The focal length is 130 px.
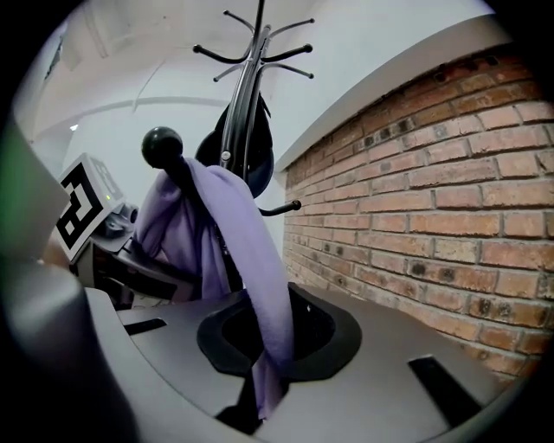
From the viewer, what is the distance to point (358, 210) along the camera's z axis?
1.379 ft

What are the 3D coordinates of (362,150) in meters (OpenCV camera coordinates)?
(0.296, -0.253, 0.400)

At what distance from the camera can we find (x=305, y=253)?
70.8 centimetres

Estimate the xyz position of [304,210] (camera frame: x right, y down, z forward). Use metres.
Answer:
(0.136, -0.056, 0.759)

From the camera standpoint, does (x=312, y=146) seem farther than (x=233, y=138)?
Yes

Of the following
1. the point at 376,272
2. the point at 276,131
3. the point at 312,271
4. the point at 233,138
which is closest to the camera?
the point at 233,138

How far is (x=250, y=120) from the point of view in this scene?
0.592 ft

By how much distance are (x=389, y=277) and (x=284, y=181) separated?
0.927m

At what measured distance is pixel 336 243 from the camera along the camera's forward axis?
1.666ft

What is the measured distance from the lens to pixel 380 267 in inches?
12.85

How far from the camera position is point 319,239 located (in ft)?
1.995

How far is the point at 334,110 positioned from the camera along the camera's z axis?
1.194 ft

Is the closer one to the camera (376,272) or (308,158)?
(376,272)

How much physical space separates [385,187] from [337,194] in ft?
0.690

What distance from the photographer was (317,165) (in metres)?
0.658

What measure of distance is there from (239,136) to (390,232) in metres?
0.432

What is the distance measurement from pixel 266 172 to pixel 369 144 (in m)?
0.405
